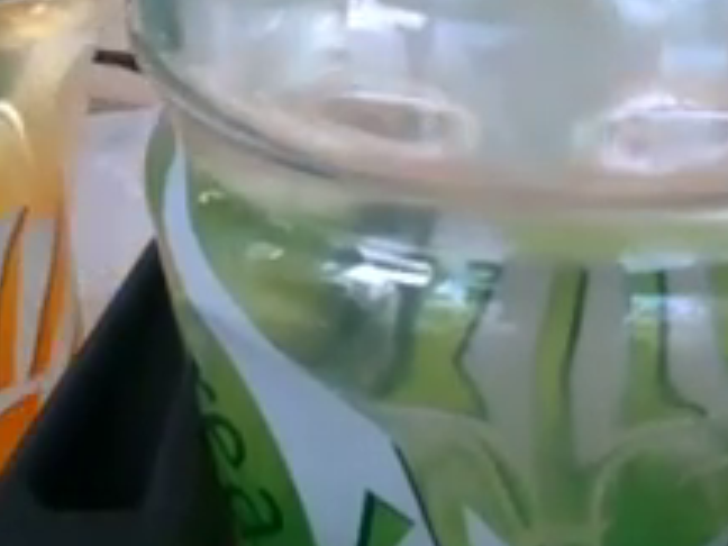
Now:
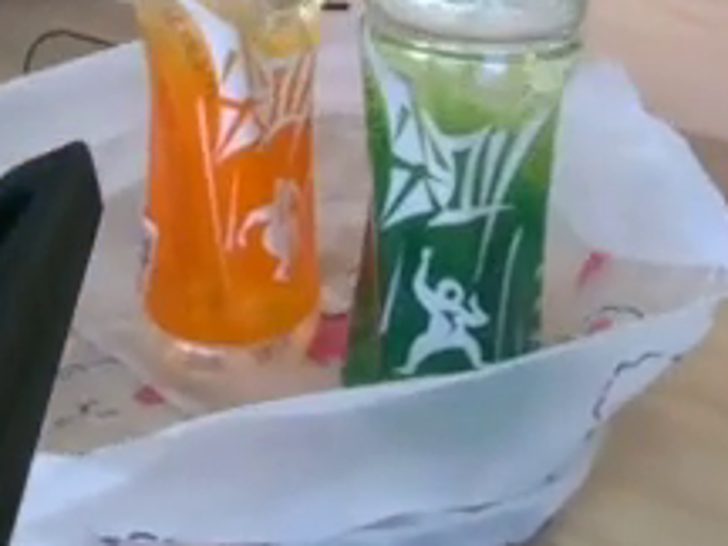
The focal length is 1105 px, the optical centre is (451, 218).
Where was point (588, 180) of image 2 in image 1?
out of view
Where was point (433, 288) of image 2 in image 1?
out of view
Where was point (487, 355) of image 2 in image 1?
out of view
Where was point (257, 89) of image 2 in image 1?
out of view
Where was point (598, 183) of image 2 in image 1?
out of view
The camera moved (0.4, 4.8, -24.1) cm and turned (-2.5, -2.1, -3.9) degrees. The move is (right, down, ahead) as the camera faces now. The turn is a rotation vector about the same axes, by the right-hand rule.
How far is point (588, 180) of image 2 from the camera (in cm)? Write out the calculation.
Same point in image 1: out of view, so can't triangulate
Estimated depth ≈ 40.2 cm
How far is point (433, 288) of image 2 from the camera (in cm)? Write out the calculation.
Same point in image 1: out of view, so can't triangulate
Estimated depth ≈ 34.2 cm
